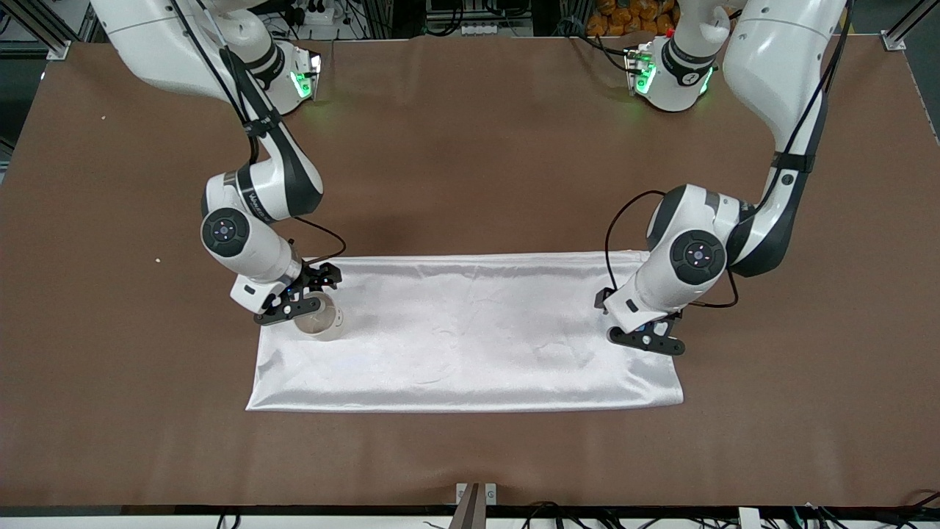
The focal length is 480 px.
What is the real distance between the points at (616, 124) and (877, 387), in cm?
81.2
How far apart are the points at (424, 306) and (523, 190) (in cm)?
37.0
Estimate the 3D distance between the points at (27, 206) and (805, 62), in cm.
162.3
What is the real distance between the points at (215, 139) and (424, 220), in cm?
59.9
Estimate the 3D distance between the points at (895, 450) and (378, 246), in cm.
115.7
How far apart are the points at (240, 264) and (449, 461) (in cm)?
56.0
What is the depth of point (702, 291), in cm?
61.6
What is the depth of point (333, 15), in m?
2.250
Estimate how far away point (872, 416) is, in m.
0.989
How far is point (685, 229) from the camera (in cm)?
61.4
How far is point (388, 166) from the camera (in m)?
1.209
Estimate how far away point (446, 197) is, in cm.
118.7
